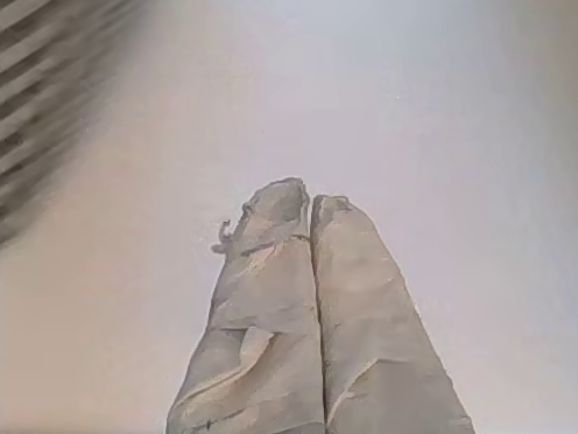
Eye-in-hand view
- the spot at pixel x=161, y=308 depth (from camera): 40.3 centimeters
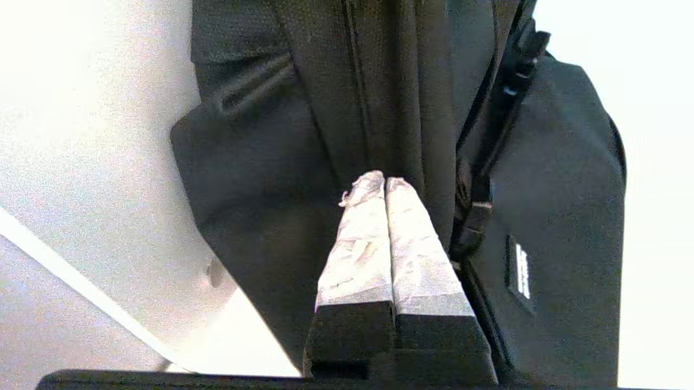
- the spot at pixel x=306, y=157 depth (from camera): 14.5 centimeters
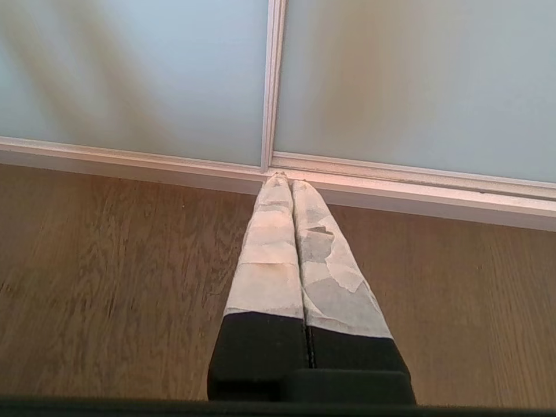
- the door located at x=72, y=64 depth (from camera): 53.6 centimeters
